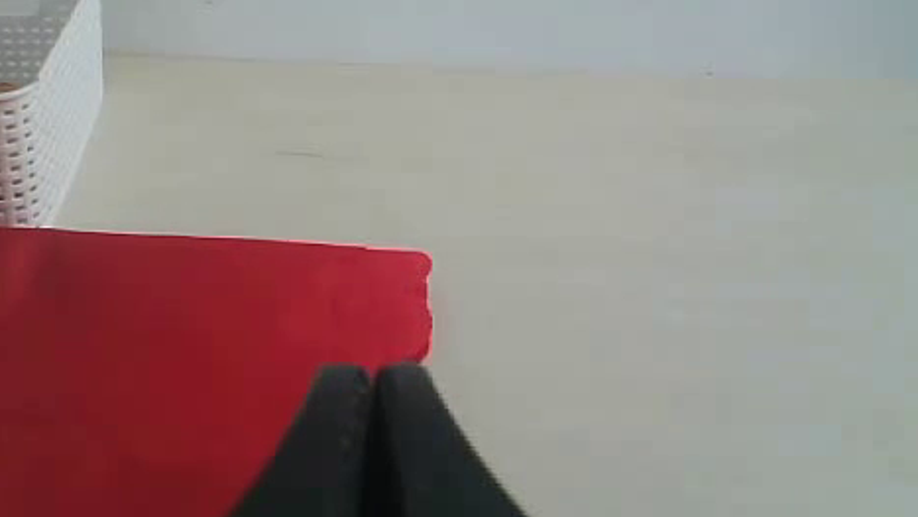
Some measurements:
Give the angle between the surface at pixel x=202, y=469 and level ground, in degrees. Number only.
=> 2
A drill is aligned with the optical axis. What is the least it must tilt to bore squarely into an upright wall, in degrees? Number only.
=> 35
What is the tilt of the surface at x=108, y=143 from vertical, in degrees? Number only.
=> 90
